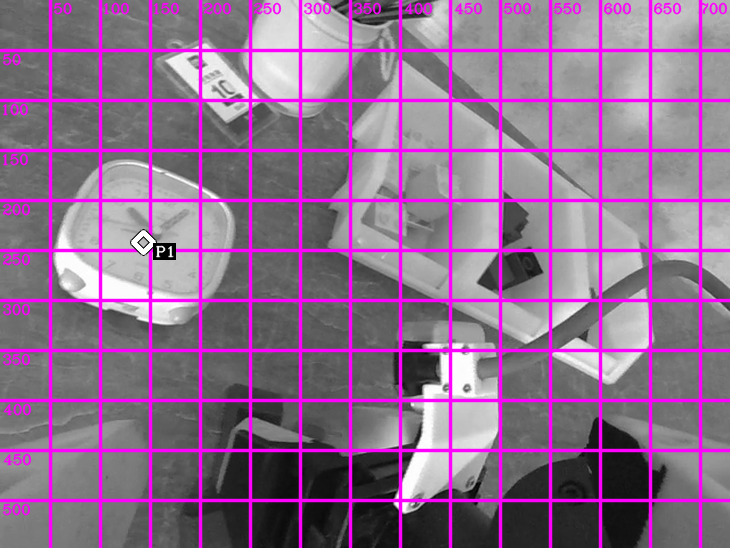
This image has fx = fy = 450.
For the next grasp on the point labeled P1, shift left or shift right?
left
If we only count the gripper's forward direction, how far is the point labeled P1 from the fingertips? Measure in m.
0.179 metres
